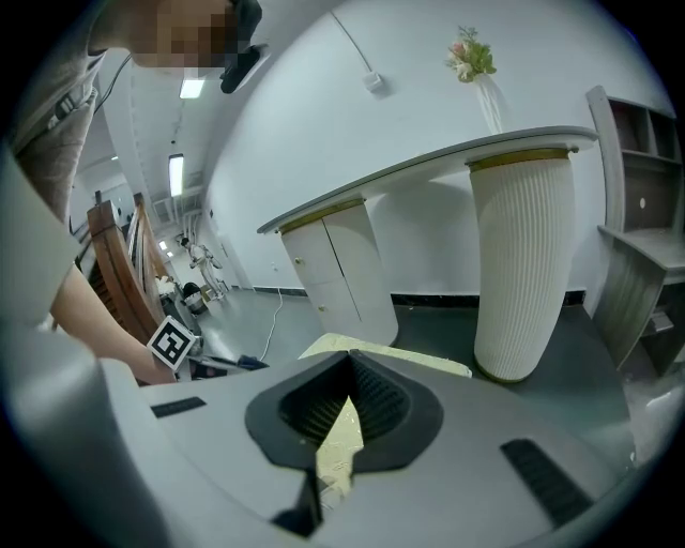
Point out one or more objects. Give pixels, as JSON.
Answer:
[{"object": "seat", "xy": [384, 352]}]

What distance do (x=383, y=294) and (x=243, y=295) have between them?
302.6 cm

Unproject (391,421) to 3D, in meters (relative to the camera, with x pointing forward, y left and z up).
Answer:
(0.063, -0.022, -0.073)

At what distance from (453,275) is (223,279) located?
17.483 ft

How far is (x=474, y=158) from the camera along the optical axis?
0.24 metres

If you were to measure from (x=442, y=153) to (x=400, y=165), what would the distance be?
0.09 m

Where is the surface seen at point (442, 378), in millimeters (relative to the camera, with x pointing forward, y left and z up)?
(66, -48, -52)

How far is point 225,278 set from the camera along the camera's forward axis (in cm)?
389.4

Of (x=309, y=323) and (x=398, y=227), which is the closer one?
(x=398, y=227)

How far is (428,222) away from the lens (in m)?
0.76

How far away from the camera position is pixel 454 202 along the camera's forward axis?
2.137 feet

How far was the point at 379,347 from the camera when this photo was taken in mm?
315

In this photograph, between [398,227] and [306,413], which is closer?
[306,413]

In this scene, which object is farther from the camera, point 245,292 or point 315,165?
point 245,292

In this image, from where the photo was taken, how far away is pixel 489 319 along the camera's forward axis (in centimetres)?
41.3

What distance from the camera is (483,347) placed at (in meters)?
0.47

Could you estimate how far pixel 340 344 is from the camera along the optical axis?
0.35m

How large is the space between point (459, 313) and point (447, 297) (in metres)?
0.12
